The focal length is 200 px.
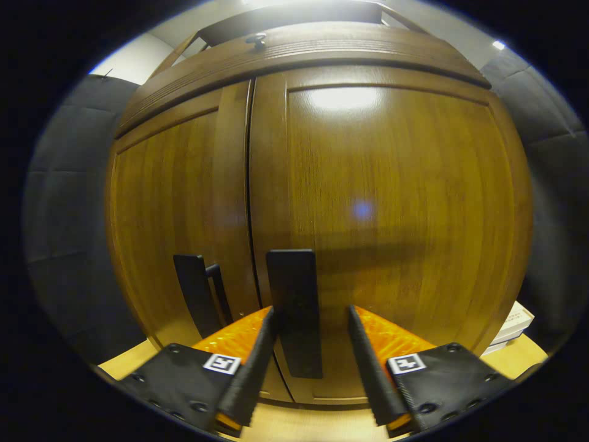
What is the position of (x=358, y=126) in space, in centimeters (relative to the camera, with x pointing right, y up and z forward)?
(4.6, 8.0, 12.5)

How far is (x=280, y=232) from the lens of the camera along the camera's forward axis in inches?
5.59

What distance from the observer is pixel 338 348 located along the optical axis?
139 mm

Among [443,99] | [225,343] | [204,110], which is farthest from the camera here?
[204,110]

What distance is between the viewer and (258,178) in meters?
0.143

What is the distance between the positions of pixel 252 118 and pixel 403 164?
0.413ft

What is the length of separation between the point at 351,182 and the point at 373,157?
1.07 inches

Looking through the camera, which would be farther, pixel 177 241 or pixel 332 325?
pixel 177 241

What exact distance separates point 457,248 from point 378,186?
0.088 meters

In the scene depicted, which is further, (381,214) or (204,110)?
(204,110)

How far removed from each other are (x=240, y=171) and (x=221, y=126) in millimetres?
56

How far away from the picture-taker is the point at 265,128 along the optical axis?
139mm

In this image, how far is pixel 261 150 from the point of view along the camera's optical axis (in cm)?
14.1

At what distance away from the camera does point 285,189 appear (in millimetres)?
139

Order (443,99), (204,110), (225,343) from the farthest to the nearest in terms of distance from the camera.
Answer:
(204,110), (443,99), (225,343)

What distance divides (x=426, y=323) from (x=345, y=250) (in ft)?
0.370

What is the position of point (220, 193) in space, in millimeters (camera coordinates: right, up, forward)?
(-60, 25, 149)

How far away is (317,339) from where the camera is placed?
116mm

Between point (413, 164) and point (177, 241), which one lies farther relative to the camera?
point (177, 241)

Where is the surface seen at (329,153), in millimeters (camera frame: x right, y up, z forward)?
(24, 55, 131)

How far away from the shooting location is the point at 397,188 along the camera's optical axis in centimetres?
12.3

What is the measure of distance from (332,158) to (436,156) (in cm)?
8.2

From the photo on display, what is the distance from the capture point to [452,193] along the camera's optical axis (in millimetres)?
113
